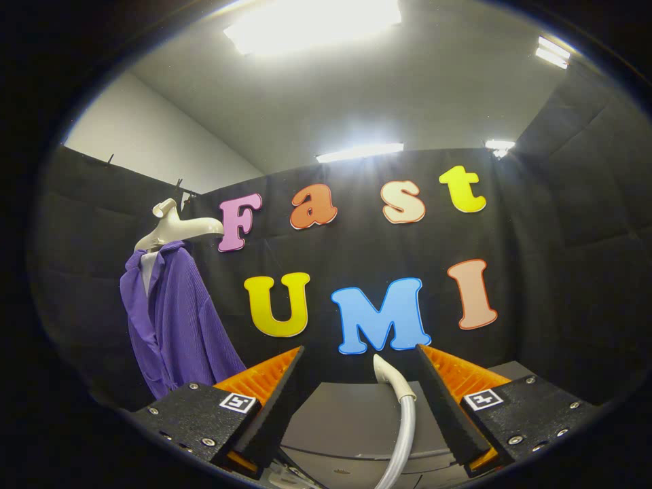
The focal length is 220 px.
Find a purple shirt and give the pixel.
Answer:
(180, 320)

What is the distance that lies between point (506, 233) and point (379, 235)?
1.715ft

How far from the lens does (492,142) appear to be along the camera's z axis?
2.179 meters

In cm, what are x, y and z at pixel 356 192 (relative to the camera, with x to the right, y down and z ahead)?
(13.7, -27.5, 99.2)

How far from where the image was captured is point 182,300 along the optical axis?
352 mm

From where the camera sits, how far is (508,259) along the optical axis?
61.8 cm

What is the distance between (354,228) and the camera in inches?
36.42

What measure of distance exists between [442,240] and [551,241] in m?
0.428

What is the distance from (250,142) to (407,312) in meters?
2.994

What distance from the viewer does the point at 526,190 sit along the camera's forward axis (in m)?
0.539

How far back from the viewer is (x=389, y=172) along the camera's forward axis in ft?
3.226

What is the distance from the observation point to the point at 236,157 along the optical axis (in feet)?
9.086

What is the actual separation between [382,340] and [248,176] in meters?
3.142

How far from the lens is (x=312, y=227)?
3.235 feet

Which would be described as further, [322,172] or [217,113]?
[217,113]

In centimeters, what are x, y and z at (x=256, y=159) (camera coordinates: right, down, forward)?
(-111.0, -149.0, 309.0)

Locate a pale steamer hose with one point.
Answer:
(407, 416)

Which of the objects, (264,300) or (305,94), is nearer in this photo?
(264,300)

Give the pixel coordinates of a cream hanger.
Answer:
(176, 227)

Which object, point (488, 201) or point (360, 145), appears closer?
point (488, 201)
